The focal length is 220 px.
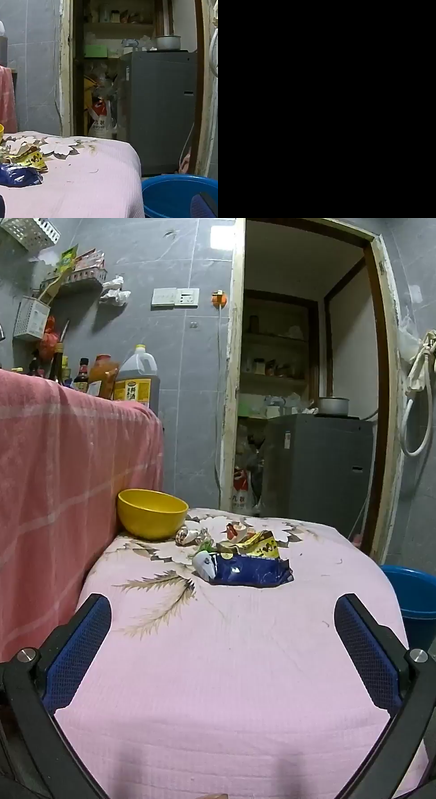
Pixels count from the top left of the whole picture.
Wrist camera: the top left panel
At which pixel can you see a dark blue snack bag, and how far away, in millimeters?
(12, 175), 352 millimeters

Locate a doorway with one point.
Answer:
[134, 51]

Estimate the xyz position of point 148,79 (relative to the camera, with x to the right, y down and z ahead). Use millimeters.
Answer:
(249, -193, 1358)

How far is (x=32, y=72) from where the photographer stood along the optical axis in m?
0.958

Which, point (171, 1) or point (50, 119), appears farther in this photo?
point (171, 1)

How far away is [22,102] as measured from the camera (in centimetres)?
97.1

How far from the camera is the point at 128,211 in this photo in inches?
12.22

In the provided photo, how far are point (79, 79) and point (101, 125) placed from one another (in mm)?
453

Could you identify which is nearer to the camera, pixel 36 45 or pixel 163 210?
pixel 163 210

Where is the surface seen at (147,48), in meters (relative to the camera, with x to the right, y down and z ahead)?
(0.408, -0.645, 2.210)

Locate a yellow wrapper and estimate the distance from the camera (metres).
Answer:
(30, 161), 0.422 metres

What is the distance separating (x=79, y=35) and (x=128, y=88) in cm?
72.2

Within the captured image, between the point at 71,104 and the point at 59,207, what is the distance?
766 mm

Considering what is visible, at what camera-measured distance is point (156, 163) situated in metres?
1.457

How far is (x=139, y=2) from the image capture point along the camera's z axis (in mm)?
2180

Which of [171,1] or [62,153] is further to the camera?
[171,1]

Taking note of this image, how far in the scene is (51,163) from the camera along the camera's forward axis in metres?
0.468

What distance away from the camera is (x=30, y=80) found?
96.2 cm

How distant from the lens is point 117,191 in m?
0.354

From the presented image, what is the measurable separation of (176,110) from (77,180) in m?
1.146
